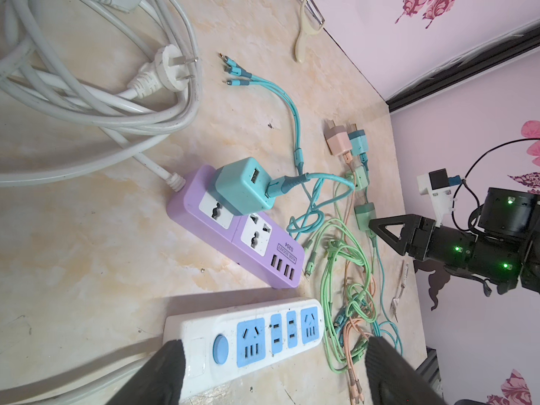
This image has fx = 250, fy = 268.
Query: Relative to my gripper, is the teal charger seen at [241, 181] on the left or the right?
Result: left
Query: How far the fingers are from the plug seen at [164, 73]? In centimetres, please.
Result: 21.5 centimetres
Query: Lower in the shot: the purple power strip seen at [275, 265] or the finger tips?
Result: the finger tips
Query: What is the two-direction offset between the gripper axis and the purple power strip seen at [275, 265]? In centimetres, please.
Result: 0.5 centimetres to the right, 7.9 centimetres down
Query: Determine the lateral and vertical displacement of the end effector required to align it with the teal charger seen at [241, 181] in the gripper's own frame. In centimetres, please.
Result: 2.3 centimetres to the left, 2.1 centimetres up
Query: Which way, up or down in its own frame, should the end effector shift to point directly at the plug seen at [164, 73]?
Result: up
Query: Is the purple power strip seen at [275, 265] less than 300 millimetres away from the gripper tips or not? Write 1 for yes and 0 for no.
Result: 1
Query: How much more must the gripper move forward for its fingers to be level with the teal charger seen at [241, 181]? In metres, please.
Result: 0.119 metres
